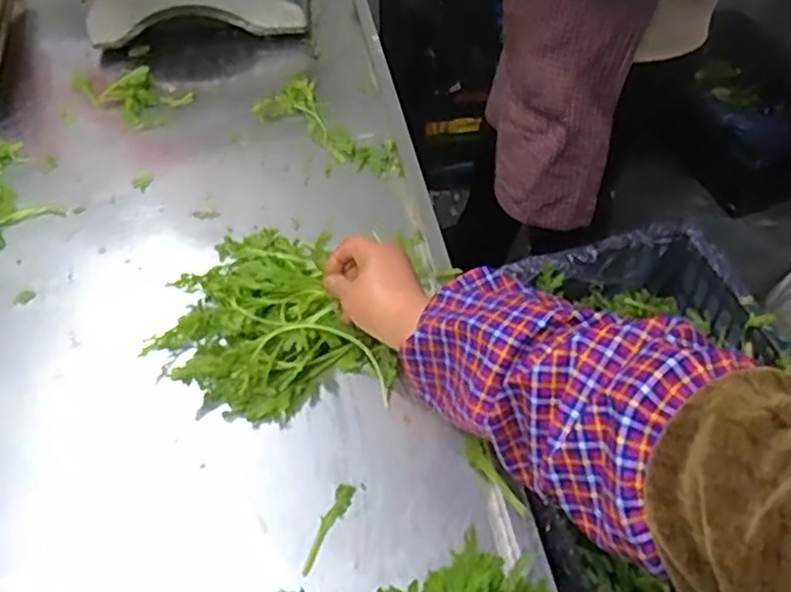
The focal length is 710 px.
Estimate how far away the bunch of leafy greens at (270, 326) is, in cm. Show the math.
Edges: (142, 353), (396, 353)
Real span ≈ 23.3 cm
Span in pixels = 396 − 142 = 254 px
Distance from the camera = focal length × real span ÷ span in pixels = 710 × 23.3 ÷ 254 = 65.1 cm
